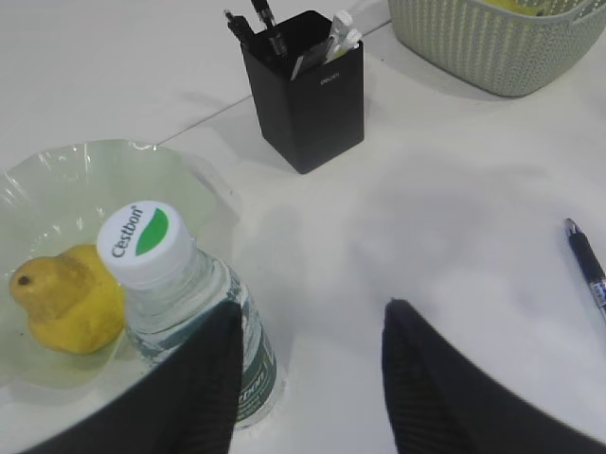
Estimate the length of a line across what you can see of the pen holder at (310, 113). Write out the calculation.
Actual size ~ 10.2 cm
Edges: (254, 104), (363, 78)
Apparent size = sqrt((363 - 254)**2 + (104 - 78)**2) = 112 px
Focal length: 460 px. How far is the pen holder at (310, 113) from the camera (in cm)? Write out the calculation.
Distance = focal length * actual size / apparent size = 460 * 10.2 / 112 = 41.9 cm
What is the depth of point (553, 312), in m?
0.322
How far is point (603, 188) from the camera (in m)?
0.381
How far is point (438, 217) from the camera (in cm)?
38.2
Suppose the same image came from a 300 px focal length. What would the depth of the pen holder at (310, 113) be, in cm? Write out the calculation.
Distance = focal length * actual size / apparent size = 300 * 10.2 / 112 = 27.3 cm
